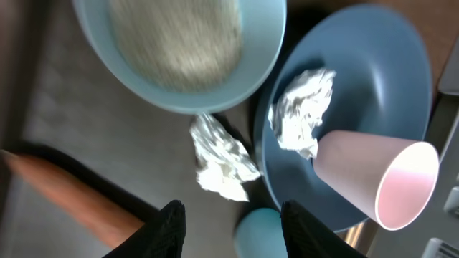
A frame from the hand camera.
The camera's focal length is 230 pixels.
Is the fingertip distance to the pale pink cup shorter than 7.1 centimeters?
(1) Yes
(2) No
(2) No
